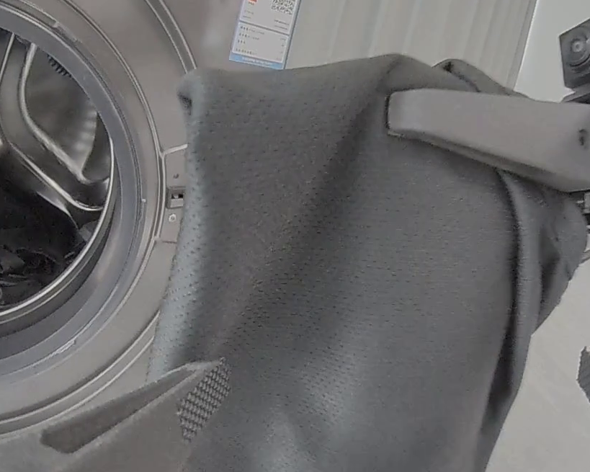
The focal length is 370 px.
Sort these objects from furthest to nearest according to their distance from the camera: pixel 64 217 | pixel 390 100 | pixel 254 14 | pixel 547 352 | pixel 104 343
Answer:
pixel 547 352 → pixel 64 217 → pixel 104 343 → pixel 254 14 → pixel 390 100

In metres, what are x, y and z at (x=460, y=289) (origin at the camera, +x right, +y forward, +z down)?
(0.046, 0.099, 0.016)

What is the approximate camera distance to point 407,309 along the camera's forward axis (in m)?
0.101

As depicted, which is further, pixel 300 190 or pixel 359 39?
pixel 359 39

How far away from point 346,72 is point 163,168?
0.288 metres

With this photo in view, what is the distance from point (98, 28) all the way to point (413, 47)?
116.8cm

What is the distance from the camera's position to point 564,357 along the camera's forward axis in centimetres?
89.6

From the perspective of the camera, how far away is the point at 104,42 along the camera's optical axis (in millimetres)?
260

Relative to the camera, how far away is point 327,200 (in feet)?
0.313

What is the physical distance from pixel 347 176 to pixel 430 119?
26mm

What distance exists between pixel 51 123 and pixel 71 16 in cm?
33.2

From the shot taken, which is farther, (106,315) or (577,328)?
(577,328)

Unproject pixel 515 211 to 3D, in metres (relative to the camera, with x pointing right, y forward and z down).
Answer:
(0.064, 0.096, -0.006)

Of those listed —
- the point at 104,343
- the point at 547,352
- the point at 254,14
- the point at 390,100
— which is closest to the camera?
the point at 390,100

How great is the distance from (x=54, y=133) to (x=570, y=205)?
62.8 centimetres

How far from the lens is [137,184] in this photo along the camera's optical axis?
0.331m

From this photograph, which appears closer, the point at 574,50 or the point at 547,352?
the point at 574,50

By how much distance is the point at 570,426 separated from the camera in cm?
67.0

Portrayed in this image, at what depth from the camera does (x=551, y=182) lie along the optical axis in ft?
0.308

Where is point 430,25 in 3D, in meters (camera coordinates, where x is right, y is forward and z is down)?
(0.460, 1.140, -0.754)

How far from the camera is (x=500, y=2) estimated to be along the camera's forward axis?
141.0cm

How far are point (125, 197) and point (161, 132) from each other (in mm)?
64

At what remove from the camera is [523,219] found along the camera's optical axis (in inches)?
3.75
